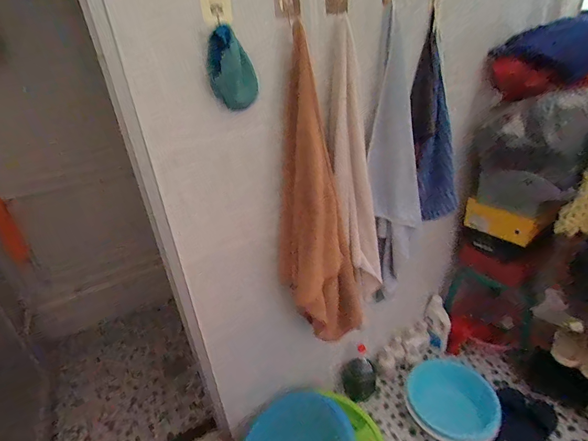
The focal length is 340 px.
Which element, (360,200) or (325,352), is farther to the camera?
(325,352)

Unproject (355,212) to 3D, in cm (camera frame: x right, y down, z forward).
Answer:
(18.7, -2.5, 102.2)

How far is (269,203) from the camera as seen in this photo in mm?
1045

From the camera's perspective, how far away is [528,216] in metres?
1.288

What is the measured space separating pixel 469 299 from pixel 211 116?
149.8cm

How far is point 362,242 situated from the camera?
1.084 metres

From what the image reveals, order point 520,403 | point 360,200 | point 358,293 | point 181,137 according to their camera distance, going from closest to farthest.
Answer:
point 181,137 → point 360,200 → point 358,293 → point 520,403

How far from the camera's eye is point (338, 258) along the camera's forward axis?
1.050m

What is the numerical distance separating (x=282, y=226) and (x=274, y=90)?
0.401m

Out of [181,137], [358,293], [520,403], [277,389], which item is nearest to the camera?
[181,137]

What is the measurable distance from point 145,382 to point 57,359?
15.38 inches

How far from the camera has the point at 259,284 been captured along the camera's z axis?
1.222 m

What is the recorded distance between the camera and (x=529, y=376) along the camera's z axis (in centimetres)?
156.0

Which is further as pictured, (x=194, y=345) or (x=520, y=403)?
(x=520, y=403)

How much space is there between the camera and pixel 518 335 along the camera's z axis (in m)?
1.568

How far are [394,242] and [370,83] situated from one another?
0.529 m

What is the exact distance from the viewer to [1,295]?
1.454 meters

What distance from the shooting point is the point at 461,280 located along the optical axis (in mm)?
1640

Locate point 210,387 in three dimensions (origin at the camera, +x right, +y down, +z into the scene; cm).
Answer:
(-28.8, 57.7, 116.3)

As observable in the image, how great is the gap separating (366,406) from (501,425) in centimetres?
54.2

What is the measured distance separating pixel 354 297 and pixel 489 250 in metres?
0.750

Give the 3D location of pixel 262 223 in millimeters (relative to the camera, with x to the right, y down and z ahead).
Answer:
(-102, 9, 1080)

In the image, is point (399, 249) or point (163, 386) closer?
point (399, 249)
